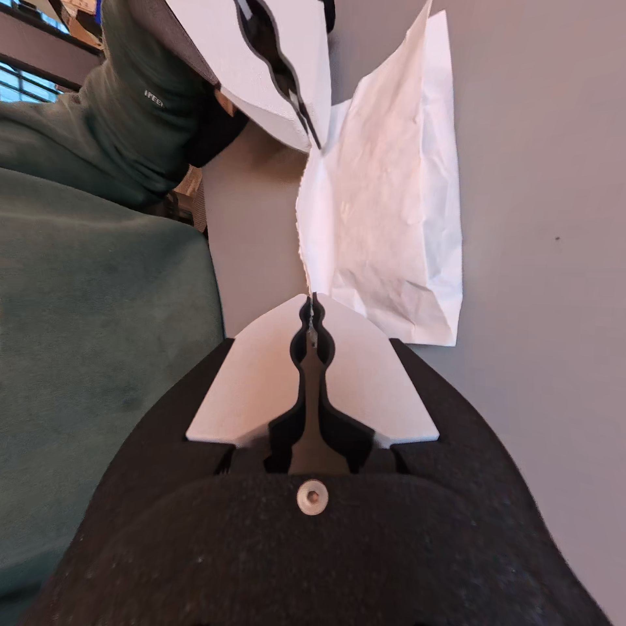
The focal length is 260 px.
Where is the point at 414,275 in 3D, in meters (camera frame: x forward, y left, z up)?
(0.102, -0.040, 0.015)

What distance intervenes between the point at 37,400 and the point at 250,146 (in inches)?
10.27

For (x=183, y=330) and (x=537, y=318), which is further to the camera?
(x=183, y=330)

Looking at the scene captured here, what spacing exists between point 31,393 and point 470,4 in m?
0.322

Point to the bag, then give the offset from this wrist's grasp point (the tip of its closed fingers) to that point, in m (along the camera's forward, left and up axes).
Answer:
(382, 203), offset (-0.029, -0.031, 0.040)

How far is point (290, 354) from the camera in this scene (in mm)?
90

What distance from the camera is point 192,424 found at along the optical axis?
0.219 feet

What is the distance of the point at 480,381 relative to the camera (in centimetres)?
9.9

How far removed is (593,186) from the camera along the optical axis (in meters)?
0.081

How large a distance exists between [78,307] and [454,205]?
0.860 feet

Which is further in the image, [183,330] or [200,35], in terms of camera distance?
[183,330]

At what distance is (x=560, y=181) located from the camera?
87mm

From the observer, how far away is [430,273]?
0.327 feet

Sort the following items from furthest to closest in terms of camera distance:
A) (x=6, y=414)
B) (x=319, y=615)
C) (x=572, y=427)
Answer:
(x=6, y=414) > (x=572, y=427) > (x=319, y=615)

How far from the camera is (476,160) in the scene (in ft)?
0.346

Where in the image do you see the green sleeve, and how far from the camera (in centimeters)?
(128, 135), 27.7 centimeters

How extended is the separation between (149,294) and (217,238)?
0.096 m

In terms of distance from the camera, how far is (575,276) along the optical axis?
0.082 metres

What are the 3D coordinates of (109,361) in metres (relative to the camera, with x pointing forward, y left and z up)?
(0.203, 0.157, -0.037)
